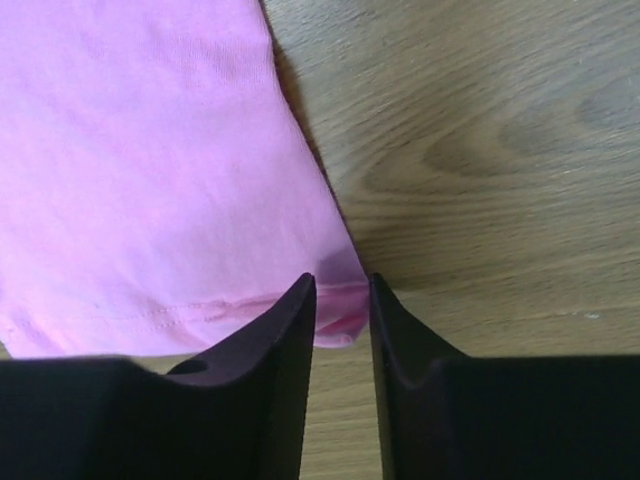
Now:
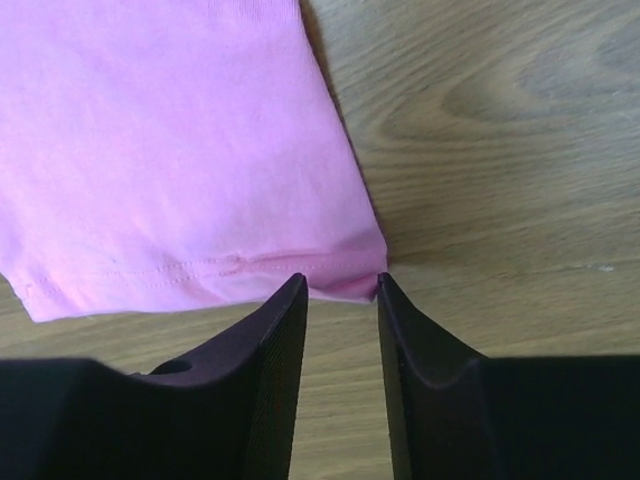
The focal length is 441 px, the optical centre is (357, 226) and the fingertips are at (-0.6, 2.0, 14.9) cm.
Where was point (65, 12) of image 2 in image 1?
[36, 66]
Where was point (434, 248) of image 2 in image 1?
[419, 296]
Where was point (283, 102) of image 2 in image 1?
[262, 155]
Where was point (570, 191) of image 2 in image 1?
[553, 243]
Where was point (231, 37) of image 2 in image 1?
[205, 94]
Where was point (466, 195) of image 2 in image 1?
[450, 245]
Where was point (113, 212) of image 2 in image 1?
[95, 259]
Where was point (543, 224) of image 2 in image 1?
[528, 273]
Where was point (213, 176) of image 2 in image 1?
[194, 224]
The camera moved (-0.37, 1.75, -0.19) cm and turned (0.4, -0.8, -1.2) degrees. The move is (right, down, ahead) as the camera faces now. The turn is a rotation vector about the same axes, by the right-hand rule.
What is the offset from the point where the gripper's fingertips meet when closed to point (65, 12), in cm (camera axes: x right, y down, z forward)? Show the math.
In image 1: (36, 66)
Lens distortion: small
Without the rotation = (36, 66) rotated by (-0.4, 0.8, 1.2) degrees = (49, 65)
Shift in y = 65 - 12 = 53 px
Pixels from centre = 65 - 226 = -161 px
Depth = (focal length × move down - pixels from centre × move ahead) / shift = (441 × 1.75 - (-161) × (-0.19)) / 53 = (771.75 - 30.59) / 53 = 741.16 / 53 = 14.0 cm
Right of the camera ≈ -9.4 cm
Down from the camera ≈ -6.9 cm
Offset = (right, down, depth) - fingertips = (-9.4, -6.9, 14.0) - (-0.6, 2.0, 14.9) = (-8.8, -8.9, -0.9) cm
Is that point where the fingertips would close? no
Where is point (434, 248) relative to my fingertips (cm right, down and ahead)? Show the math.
In image 1: (419, 296)
Lens distortion: small
Without the rotation = (419, 296) rotated by (-0.4, 0.8, 1.2) degrees = (424, 301)
Shift in y = 301 - 248 = 53 px
Pixels from centre = 301 - 226 = 75 px
Depth = (focal length × move down - pixels from centre × move ahead) / shift = (441 × 1.75 - 75 × (-0.19)) / 53 = (771.75 - (-14.25)) / 53 = 786 / 53 = 14.8 cm
Right of the camera = (x - centre x) × depth / focal length = (434 - 357) × 14.8 / 441 = 2.6 cm
Down from the camera = (y - centre y) × depth / focal length = (248 - 226) × 14.8 / 441 = 0.7 cm
Offset = (right, down, depth) - fingertips = (2.6, 0.7, 14.8) - (-0.6, 2.0, 14.9) = (3.2, -1.3, -0.1) cm
Is that point where the fingertips would close? maybe
